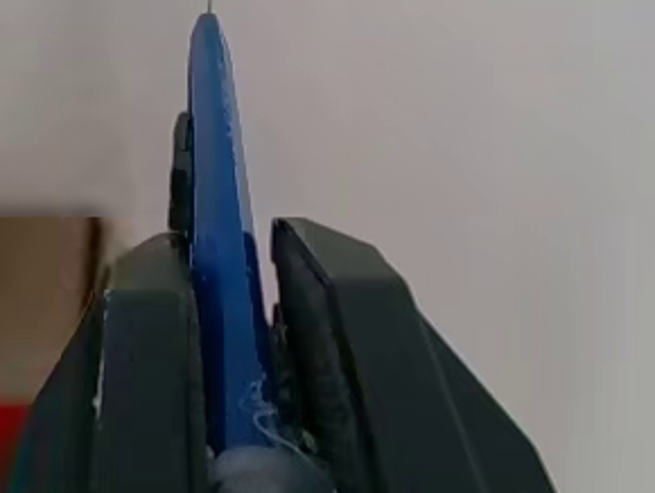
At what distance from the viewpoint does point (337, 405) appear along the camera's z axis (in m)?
0.07

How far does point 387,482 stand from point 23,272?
0.16 meters

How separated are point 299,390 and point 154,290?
1.5 centimetres

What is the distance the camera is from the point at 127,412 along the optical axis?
64 millimetres

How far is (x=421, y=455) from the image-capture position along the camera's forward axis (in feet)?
0.21

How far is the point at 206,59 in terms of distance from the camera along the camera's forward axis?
0.12 m

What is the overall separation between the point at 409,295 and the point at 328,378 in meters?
0.01

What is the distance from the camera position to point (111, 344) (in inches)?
2.70

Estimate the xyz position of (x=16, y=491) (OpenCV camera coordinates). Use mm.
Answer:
(-21, 17, 60)

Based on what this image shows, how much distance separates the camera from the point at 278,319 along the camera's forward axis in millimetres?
84

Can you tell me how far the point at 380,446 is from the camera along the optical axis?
0.210ft

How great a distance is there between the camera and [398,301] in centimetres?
7.7

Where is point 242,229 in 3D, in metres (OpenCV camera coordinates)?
(-0.008, -0.002, 0.085)

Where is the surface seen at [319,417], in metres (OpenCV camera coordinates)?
(-0.001, 0.013, 0.071)

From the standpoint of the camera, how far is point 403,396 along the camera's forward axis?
0.07 meters
